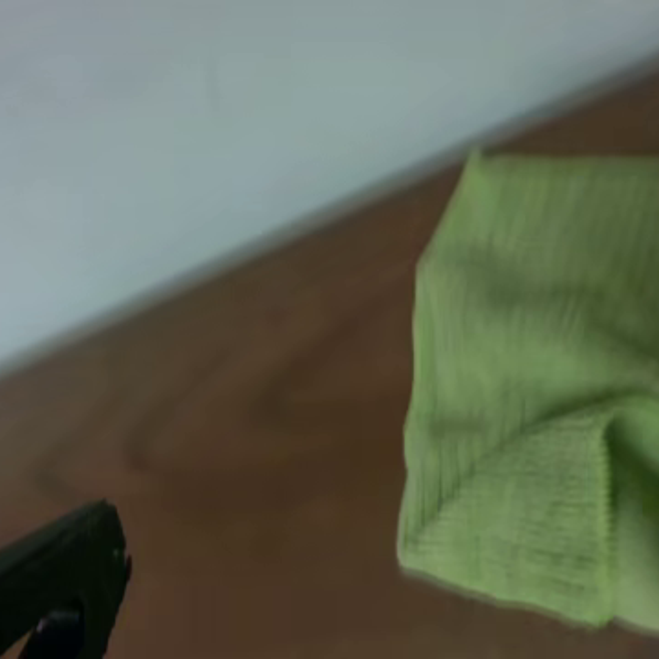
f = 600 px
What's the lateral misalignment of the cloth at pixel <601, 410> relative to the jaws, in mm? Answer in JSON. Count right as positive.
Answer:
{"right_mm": 75}
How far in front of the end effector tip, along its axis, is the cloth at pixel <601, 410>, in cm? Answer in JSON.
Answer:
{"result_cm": 12.1}
